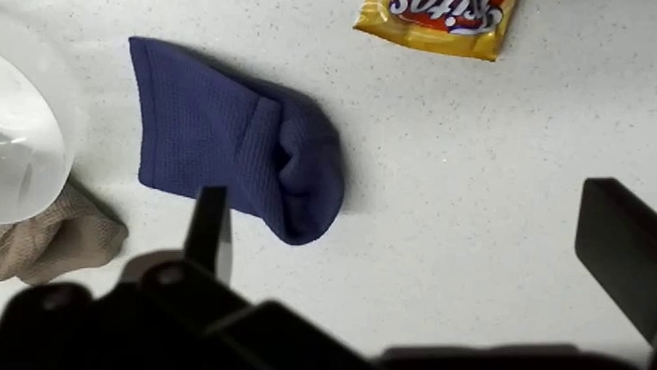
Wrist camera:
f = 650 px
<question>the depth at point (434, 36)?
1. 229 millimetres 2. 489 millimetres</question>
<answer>2</answer>
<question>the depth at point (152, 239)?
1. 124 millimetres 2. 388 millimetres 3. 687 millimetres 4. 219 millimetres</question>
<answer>3</answer>
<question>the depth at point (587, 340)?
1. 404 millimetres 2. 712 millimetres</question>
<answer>2</answer>
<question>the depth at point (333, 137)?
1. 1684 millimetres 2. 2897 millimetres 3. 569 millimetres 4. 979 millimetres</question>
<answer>3</answer>
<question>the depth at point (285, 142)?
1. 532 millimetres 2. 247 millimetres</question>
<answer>1</answer>
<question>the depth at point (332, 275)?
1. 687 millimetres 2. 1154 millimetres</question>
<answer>1</answer>
